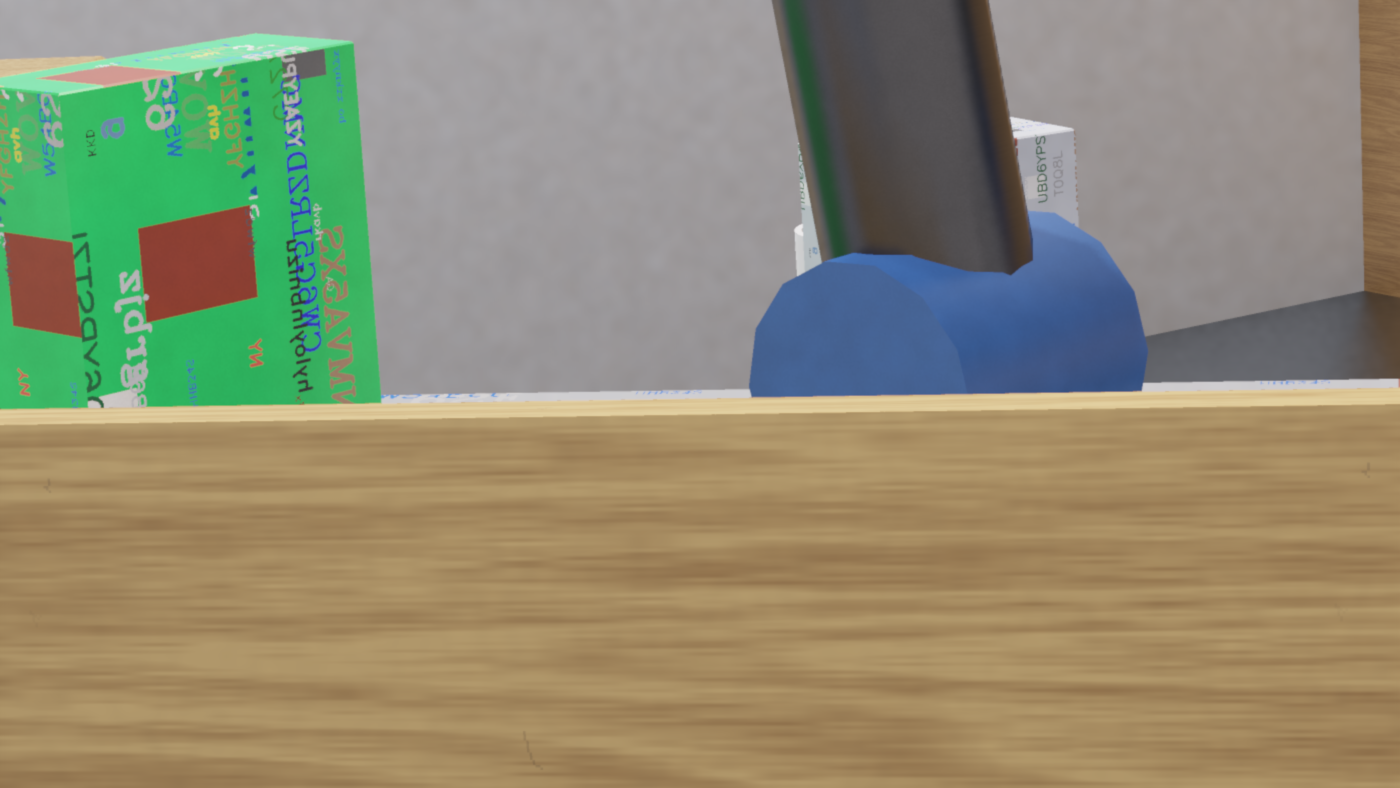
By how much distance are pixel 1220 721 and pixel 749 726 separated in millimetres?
136

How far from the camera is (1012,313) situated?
1.431 meters

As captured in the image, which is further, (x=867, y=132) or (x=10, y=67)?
(x=10, y=67)

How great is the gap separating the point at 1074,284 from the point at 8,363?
0.421 meters

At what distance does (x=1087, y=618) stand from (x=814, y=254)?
602 millimetres

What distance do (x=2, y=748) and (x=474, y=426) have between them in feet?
0.598

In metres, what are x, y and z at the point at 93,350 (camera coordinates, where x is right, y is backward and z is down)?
(-0.234, -1.491, -0.017)

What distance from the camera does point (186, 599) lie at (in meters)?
1.144

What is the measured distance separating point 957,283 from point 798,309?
0.206 ft

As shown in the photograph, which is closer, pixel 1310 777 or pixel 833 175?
pixel 1310 777

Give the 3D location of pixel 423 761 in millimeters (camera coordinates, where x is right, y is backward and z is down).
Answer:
(-82, -1143, 109)

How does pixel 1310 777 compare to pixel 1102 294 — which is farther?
pixel 1102 294

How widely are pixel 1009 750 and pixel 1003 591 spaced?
4.7 centimetres

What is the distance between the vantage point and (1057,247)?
1.474 meters

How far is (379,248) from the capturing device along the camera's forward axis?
491.9cm

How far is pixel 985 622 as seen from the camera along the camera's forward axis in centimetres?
110.2

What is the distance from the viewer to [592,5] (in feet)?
16.529

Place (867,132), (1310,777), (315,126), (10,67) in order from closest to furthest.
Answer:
(1310,777), (867,132), (315,126), (10,67)

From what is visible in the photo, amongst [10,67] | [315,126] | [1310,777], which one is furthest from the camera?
[10,67]

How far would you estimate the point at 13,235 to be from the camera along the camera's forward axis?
4.938ft

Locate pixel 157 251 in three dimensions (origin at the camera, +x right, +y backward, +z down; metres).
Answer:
(-0.212, -1.508, -0.056)

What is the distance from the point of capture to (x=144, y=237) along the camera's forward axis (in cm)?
150.2

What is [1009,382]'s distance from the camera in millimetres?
1420
